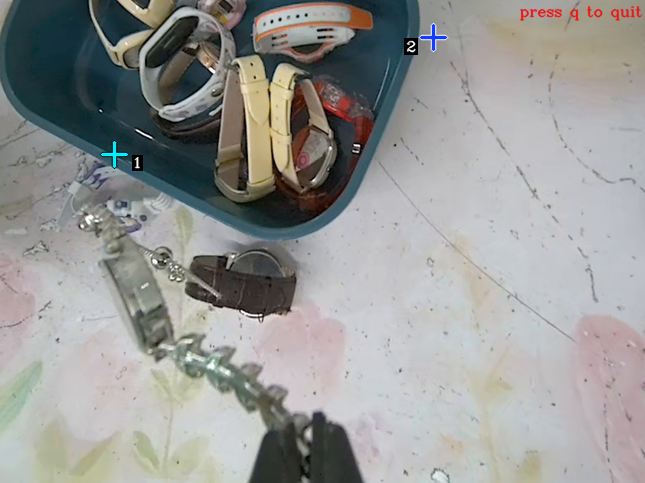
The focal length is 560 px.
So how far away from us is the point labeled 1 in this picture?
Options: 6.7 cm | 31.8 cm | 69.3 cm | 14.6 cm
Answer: 31.8 cm
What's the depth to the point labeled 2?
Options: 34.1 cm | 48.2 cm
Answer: 34.1 cm
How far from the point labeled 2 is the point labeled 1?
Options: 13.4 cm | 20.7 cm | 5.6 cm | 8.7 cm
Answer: 20.7 cm
